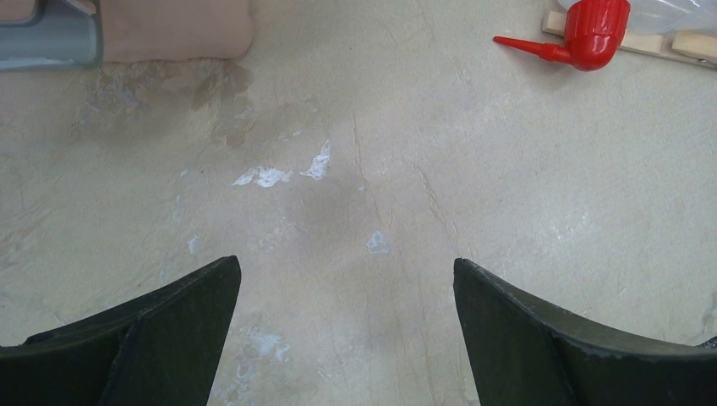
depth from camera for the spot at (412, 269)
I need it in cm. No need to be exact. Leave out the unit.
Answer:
27
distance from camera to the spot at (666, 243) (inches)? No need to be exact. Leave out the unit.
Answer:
11
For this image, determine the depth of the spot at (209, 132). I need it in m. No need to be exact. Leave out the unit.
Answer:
0.26
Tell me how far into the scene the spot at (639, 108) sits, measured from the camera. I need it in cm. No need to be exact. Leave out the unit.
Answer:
26
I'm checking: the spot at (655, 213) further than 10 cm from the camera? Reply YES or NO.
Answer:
YES
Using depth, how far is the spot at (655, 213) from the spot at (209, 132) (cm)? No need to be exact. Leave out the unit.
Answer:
33
